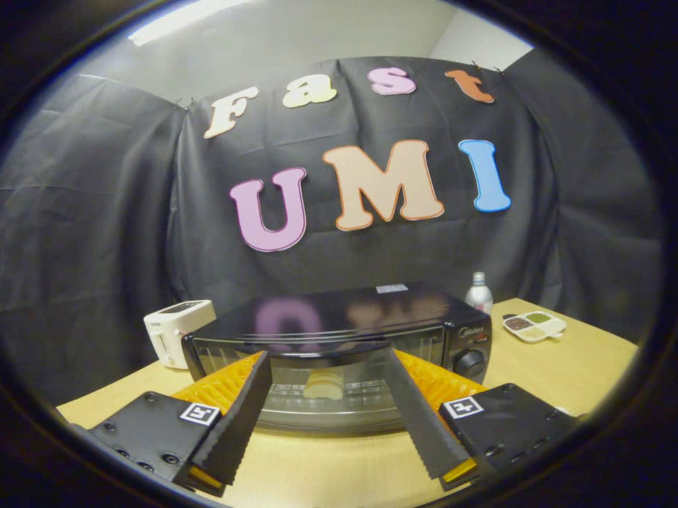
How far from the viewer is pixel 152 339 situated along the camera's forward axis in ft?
1.294

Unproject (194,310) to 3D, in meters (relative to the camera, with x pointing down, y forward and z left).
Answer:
(0.172, 0.516, 0.387)

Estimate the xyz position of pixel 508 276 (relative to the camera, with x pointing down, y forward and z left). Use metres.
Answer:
(0.084, 0.672, -0.616)

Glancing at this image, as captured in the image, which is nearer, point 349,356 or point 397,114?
point 349,356

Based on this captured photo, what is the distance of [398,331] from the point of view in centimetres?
20.5

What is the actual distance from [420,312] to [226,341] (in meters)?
0.218

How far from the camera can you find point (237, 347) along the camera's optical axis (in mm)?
209

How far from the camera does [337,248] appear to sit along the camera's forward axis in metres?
0.744

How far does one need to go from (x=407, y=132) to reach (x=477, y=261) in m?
0.566

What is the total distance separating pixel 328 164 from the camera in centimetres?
73.2

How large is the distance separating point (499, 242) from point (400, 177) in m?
0.432

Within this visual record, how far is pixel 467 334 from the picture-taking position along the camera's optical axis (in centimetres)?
19.4

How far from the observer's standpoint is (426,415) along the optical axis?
6.5 cm

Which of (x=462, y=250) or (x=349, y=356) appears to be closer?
(x=349, y=356)

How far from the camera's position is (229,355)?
211 millimetres

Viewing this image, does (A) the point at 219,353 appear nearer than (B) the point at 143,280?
Yes

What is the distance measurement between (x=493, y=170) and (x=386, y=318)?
30.72 inches

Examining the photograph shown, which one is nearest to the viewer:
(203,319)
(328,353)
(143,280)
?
(328,353)

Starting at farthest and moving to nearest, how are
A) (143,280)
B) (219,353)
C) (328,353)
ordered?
(143,280)
(219,353)
(328,353)

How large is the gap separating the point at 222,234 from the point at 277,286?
315 millimetres

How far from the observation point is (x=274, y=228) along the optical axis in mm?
778

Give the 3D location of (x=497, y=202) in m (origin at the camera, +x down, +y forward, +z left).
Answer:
(-0.215, 0.655, -0.558)

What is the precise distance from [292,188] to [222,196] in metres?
0.300
